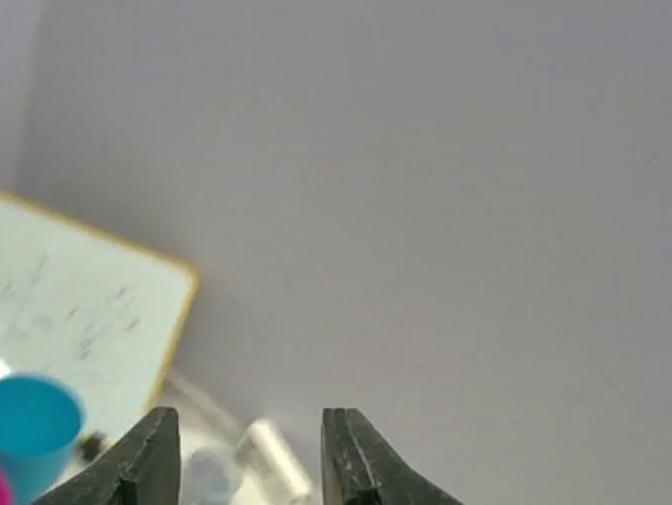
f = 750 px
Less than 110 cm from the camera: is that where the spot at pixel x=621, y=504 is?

Yes

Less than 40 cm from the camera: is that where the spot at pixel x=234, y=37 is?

No

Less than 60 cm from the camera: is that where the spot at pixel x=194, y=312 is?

No

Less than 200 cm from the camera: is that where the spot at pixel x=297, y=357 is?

Yes

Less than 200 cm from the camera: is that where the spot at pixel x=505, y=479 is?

Yes

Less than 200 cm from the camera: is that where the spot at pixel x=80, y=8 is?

Yes

